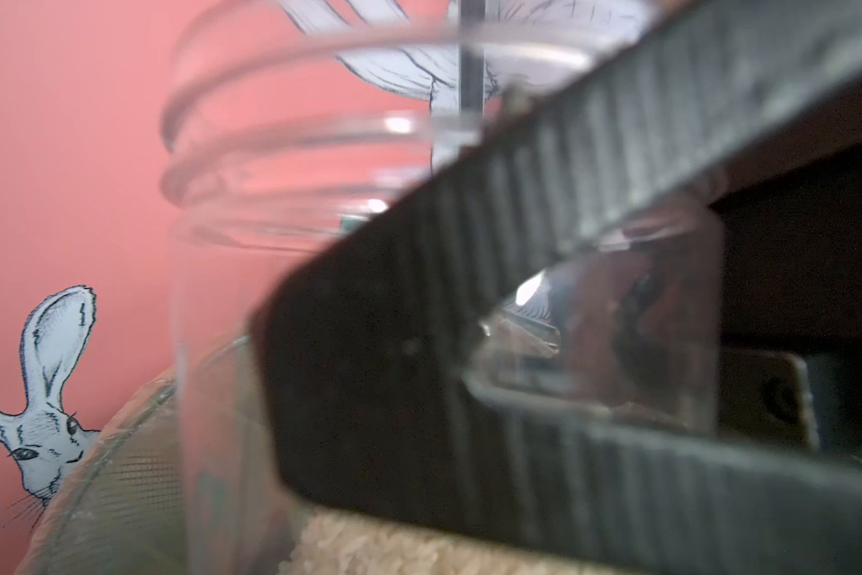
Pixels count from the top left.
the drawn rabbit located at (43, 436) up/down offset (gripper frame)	15.7 centimeters down
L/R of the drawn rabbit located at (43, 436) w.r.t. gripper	Left
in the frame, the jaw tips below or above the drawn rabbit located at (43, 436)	Below
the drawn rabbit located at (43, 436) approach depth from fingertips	19.8 centimeters
